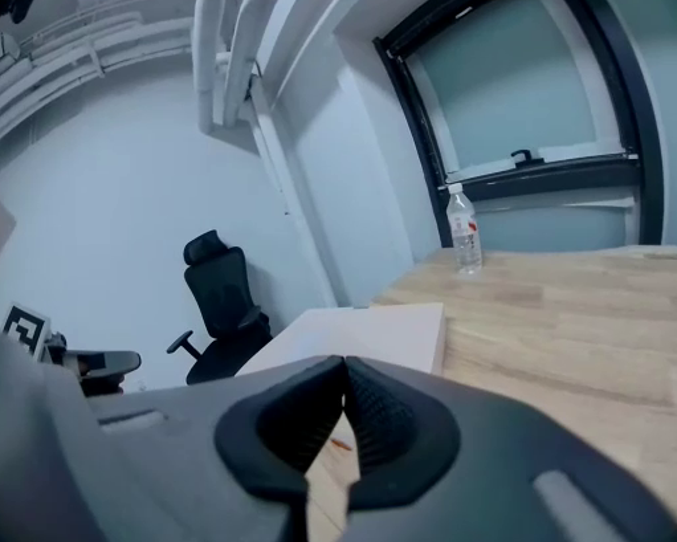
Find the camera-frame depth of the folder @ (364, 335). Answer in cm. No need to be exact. 33 cm
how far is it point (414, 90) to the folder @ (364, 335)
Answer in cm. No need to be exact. 110 cm
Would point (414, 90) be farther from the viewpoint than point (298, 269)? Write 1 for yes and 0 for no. 0
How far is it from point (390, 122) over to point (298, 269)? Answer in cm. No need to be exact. 138 cm
